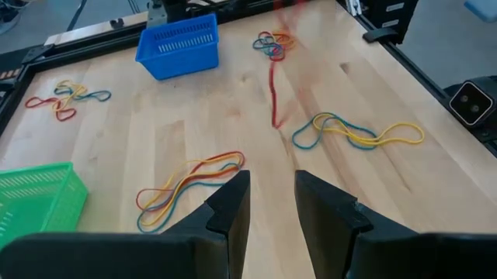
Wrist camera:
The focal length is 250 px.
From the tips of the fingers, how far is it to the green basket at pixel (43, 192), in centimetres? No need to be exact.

39 cm

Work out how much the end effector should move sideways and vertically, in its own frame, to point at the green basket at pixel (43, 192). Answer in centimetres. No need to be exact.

30 cm left and 13 cm down

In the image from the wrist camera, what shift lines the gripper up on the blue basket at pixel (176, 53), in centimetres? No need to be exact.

14 cm left and 5 cm up

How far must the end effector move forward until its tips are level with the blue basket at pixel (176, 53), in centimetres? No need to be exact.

37 cm

